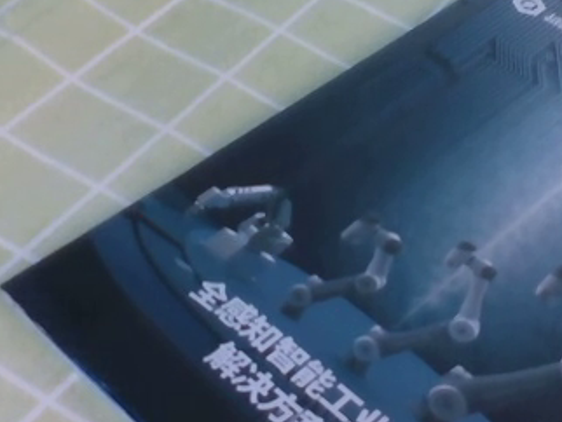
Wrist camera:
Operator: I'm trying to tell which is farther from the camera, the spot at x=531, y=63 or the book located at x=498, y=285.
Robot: The spot at x=531, y=63
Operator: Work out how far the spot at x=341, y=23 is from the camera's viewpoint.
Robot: 46.9 centimetres
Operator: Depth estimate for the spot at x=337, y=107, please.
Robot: 43.3 centimetres
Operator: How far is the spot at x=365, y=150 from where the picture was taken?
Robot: 41.7 centimetres
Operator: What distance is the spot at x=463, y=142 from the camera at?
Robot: 42.1 centimetres
